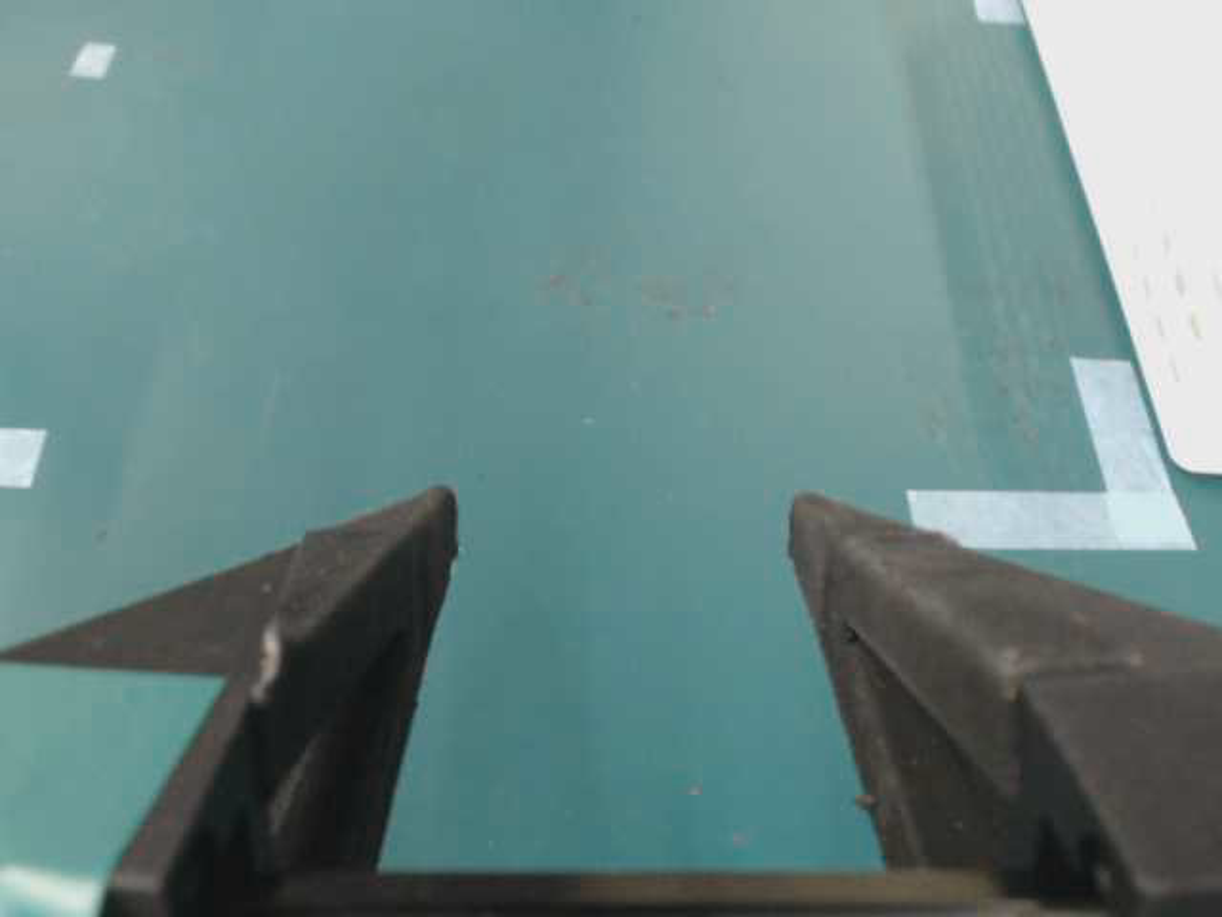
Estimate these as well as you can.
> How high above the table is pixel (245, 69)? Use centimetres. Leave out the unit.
0.0
